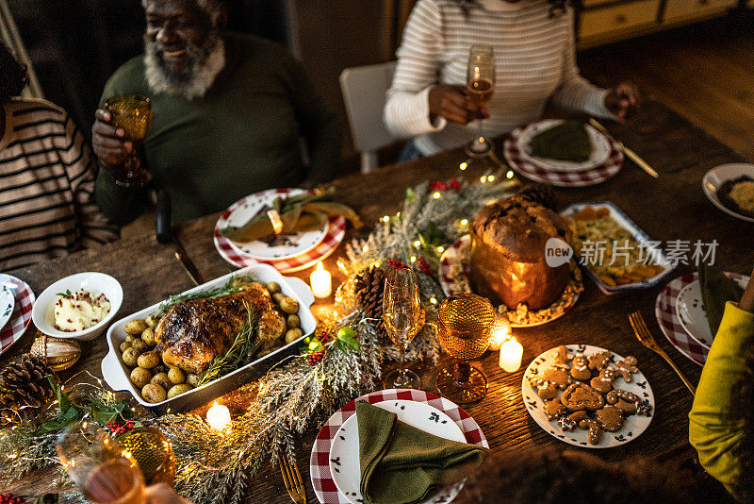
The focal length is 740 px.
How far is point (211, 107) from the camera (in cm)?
188.5
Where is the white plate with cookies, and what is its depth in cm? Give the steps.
Pixel: (588, 395)
Edges: (523, 378), (653, 413)
Size in the image = sqrt((653 - 523)^2 + (413 - 378)^2) = 135 px
True size: about 23.0 cm
Distance from the camera = focal length * true size / size in the image = 740 * 23.0 / 135 = 126.1 cm
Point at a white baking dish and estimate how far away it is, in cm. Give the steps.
Pixel: (226, 381)
Edges: (111, 387), (313, 300)
Size in the image = sqrt((313 - 111)^2 + (387 - 300)^2) = 220 px
True size: about 38.0 cm
Distance from the camera = focal length * true size / size in the image = 740 * 38.0 / 220 = 127.8 cm
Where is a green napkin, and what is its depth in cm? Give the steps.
Pixel: (293, 216)
Edges: (220, 233), (350, 207)
Size in the image = sqrt((350 - 220)^2 + (233 - 207)^2) = 133 px
True size: about 28.8 cm
Distance from the camera = focal length * true size / size in the image = 740 * 28.8 / 133 = 160.2 cm
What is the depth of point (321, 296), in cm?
147.1
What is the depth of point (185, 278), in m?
1.510
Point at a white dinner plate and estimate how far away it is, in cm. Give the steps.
Pixel: (578, 433)
Edges: (521, 385), (651, 419)
Size in the image = sqrt((651 - 521)^2 + (419 - 385)^2) = 134 px
True size: about 22.4 cm
Distance from the camera = focal length * true size / size in the image = 740 * 22.4 / 134 = 123.7 cm
